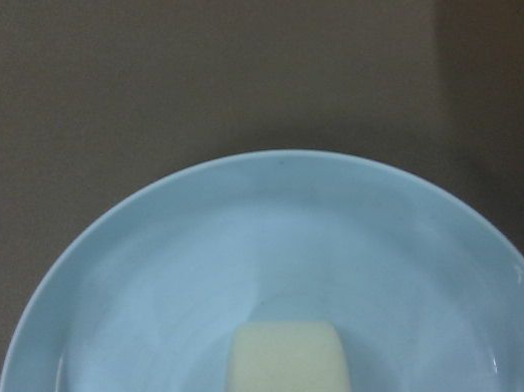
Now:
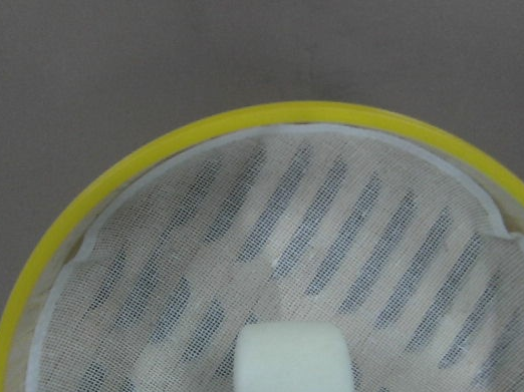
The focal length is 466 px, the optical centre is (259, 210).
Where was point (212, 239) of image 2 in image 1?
out of view
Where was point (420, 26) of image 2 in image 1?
out of view
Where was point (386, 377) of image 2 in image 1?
out of view
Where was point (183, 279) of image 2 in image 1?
out of view
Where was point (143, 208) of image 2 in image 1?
out of view
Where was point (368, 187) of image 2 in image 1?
out of view
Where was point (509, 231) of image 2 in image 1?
out of view
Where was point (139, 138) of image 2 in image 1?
out of view
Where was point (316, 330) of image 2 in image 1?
moved
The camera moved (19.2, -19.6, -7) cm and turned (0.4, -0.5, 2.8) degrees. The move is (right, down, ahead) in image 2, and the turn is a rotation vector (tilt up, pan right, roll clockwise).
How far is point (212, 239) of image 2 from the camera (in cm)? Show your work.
In image 1: out of view, so can't triangulate
Estimated depth ≈ 19.3 cm
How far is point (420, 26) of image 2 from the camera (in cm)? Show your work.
In image 1: out of view, so can't triangulate
Estimated depth ≈ 21.0 cm
